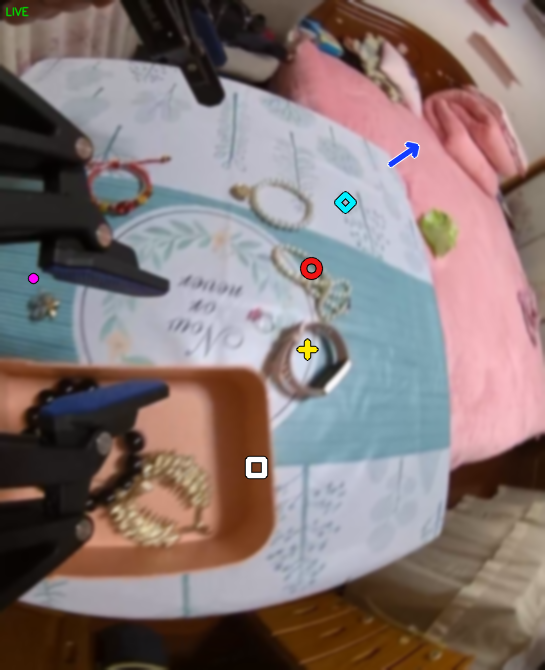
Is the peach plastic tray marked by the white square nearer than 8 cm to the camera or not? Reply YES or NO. NO.
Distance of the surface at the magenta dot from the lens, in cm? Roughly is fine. Around 17 cm.
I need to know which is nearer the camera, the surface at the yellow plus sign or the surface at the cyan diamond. The surface at the yellow plus sign.
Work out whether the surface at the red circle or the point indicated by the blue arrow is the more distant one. The point indicated by the blue arrow.
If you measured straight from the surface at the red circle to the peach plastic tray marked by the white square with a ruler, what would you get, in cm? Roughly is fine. Around 19 cm.
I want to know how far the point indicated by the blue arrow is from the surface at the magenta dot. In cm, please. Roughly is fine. Around 136 cm.
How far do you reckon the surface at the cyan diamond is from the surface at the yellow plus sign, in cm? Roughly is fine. Around 22 cm.
